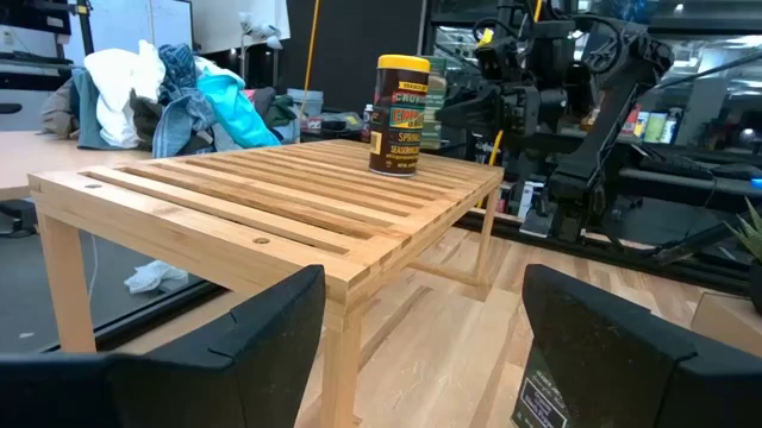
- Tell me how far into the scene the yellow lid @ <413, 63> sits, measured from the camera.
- 13.5 inches
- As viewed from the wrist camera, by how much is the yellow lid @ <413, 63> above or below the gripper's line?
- Up 2.7 inches
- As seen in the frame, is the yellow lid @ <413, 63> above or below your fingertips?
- Above
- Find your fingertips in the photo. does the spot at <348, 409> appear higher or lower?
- Lower
